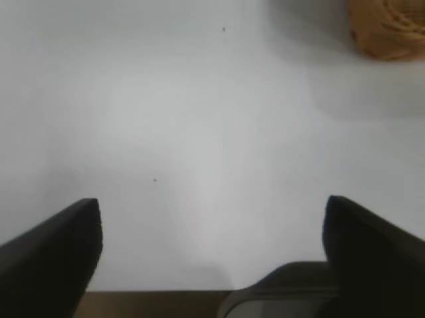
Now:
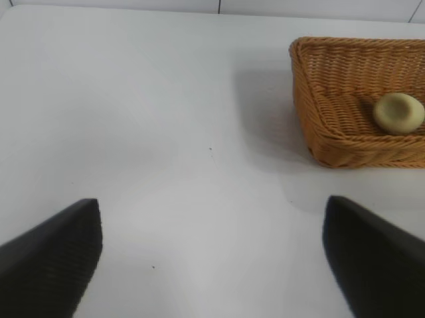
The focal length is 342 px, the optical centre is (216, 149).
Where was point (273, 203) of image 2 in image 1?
[298, 105]
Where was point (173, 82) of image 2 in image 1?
out of view
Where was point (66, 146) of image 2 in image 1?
[40, 21]
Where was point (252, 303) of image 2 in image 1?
[264, 219]
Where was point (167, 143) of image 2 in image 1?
[168, 19]
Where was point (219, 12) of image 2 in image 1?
out of view
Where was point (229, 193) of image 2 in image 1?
[245, 90]
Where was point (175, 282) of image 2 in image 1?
[181, 195]
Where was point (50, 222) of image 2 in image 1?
on the gripper
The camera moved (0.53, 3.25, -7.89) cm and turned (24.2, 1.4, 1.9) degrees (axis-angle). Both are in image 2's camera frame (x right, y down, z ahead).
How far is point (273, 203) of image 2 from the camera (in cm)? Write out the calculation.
Match in image 1: (298, 105)
Lens distortion: small
With the camera's turn undone = (298, 105) rotated by (-24.2, -1.4, -1.9) degrees = (293, 250)
Shift in y = 250 − 203 = 47 px
Pixels from centre = 250 − 149 = 101 px
Depth = (focal length × move down − pixels from centre × move ahead) / shift = (342 × 3.25 − 101 × (-7.89)) / 47 = (1111.5 − (-796.89)) / 47 = 1908.39 / 47 = 40.6 cm
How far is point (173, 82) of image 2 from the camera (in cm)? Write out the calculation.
Match in image 1: out of view, so can't triangulate
Depth ≈ 53.4 cm
